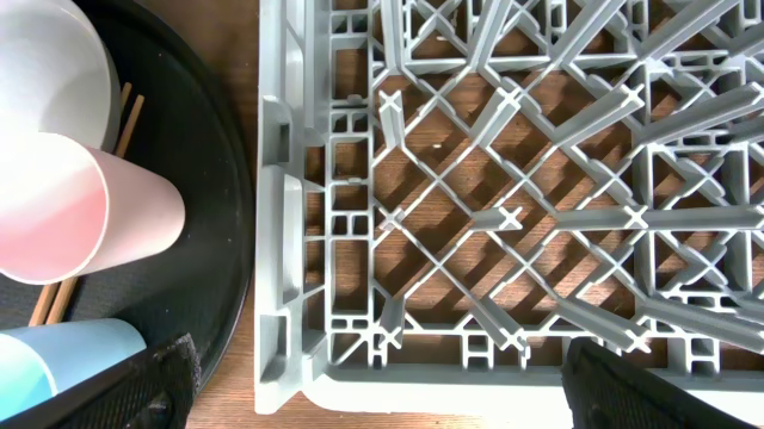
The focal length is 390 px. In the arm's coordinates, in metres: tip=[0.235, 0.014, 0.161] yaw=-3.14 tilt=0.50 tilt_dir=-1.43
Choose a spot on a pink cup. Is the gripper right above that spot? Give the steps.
Pink cup: at (93, 212)
Where the gripper would land: (398, 279)
Gap right in the image ≈ -0.204 m
Gap up in the image ≈ 0.044 m
Image right, in the arm's axes = (cos(yaw), sin(yaw)) = (cos(-3.14), sin(-3.14)) = (-1.000, -0.002)
Image up, in the arm's axes = (-sin(yaw), cos(yaw)) = (0.002, -1.000)
Move = gap right × image right + gap up × image up = -0.204 × (-1.000, -0.002) + 0.044 × (0.002, -1.000) = (0.204, -0.044) m
Goal = tip + move = (0.235, 0.014) + (0.204, -0.044) = (0.439, -0.030) m
Distance to move = √(0.204² + (-0.044)²) = 0.209 m
Lined up (within 0.02 m)? 0.209 ≥ 0.02, so no
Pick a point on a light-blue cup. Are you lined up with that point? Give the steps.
Light-blue cup: at (54, 355)
Where the gripper would land: (398, 279)
Gap right in the image ≈ -0.181 m
Gap up in the image ≈ -0.035 m
Image right, in the arm's axes = (cos(yaw), sin(yaw)) = (cos(-3.14), sin(-3.14)) = (-1.000, -0.002)
Image up, in the arm's axes = (-sin(yaw), cos(yaw)) = (0.002, -1.000)
Move = gap right × image right + gap up × image up = -0.181 × (-1.000, -0.002) + (-0.035) × (0.002, -1.000) = (0.181, 0.035) m
Goal = tip + move = (0.235, 0.014) + (0.181, 0.035) = (0.416, 0.049) m
Distance to move = √(0.181² + 0.035²) = 0.184 m
Lined up (within 0.02 m)? 0.184 ≥ 0.02, so no
